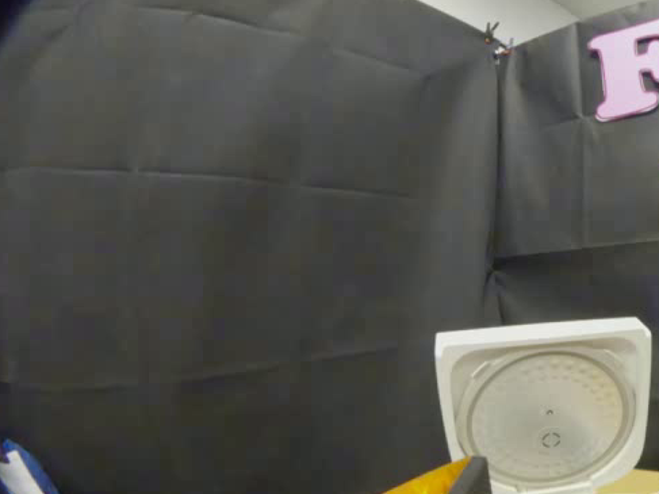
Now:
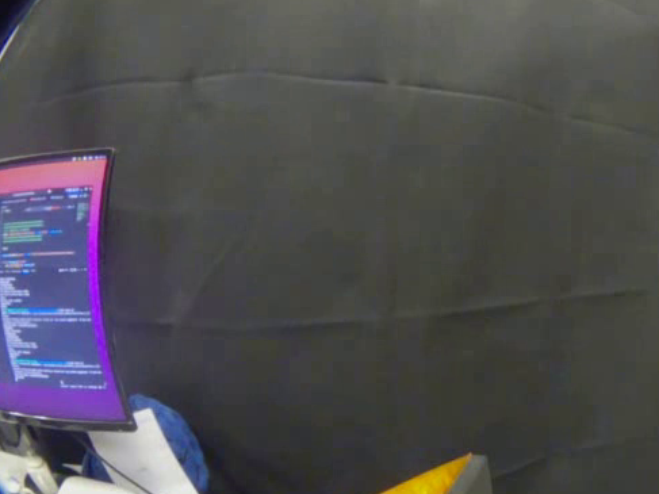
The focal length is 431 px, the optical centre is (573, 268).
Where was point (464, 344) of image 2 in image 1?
[214, 405]
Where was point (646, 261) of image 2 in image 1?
[384, 319]
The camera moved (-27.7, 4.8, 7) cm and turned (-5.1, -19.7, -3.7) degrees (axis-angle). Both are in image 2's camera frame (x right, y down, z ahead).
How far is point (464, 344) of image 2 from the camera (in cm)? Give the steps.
Same point in image 1: (214, 405)
Lens distortion: too large to triangulate
Depth ≈ 72.7 cm
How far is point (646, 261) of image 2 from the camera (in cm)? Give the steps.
Same point in image 1: (384, 319)
Lens distortion: too large to triangulate
Depth ≈ 100.2 cm
